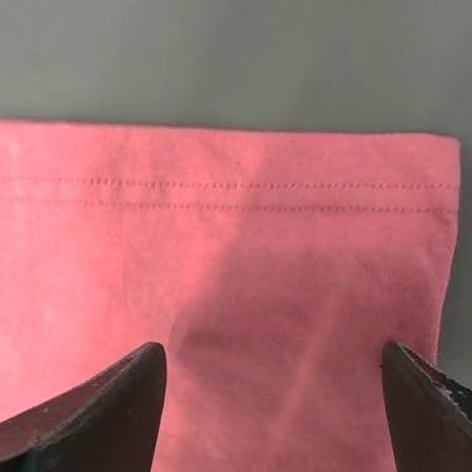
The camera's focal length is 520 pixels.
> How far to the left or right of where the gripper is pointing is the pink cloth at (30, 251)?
left: 3.0 inches
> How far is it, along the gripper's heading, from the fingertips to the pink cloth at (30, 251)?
1.2 inches
